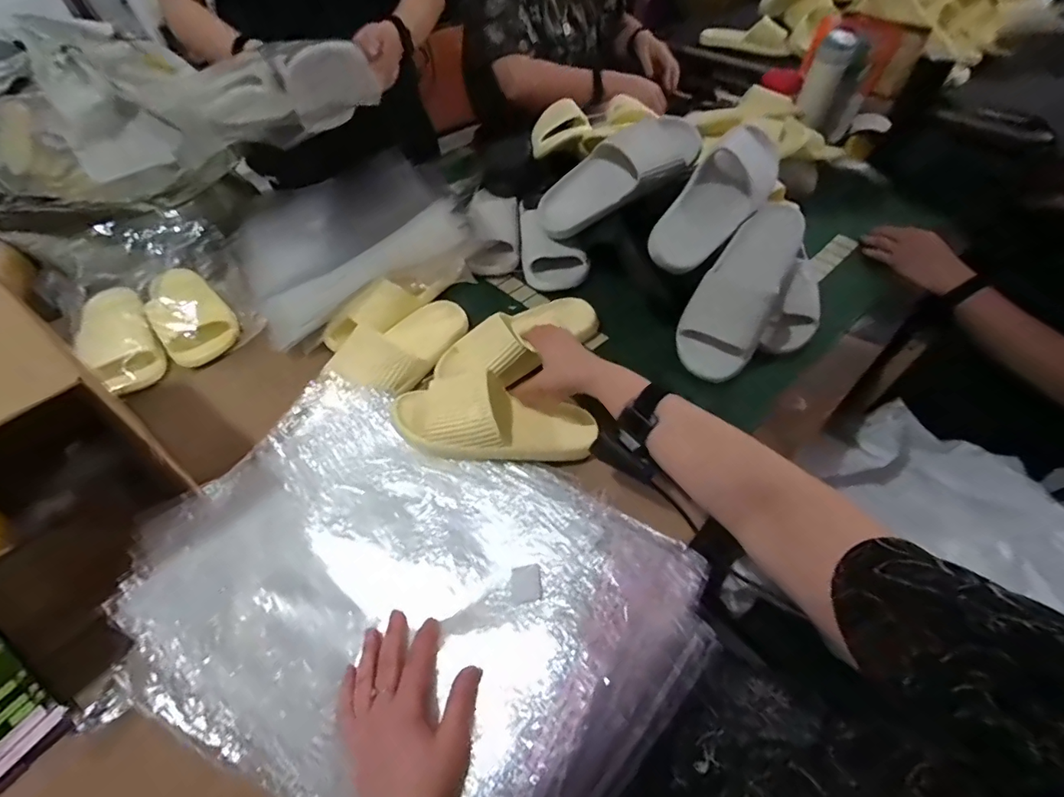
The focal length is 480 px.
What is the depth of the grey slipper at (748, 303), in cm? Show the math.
Edges: (793, 203), (694, 375)
Real size across the line of sight ≈ 28.2 cm
Size in pixels = √((793 - 694)² + (375 - 203)²) = 198 px
Depth = focal length × real size / size in pixels = 480 × 28.2 / 198 = 68.4 cm
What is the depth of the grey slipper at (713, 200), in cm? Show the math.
Edges: (770, 139), (662, 268)
Real size across the line of sight ≈ 24.6 cm
Size in pixels = √((770 - 662)² + (268 - 139)²) = 168 px
Depth = focal length × real size / size in pixels = 480 × 24.6 / 168 = 70.3 cm
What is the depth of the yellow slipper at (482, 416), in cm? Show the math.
Edges: (391, 415), (596, 422)
Real size across the line of sight ≈ 25.2 cm
Size in pixels = √((596 - 391)² + (422 - 415)²) = 205 px
Depth = focal length × real size / size in pixels = 480 × 25.2 / 205 = 59.0 cm
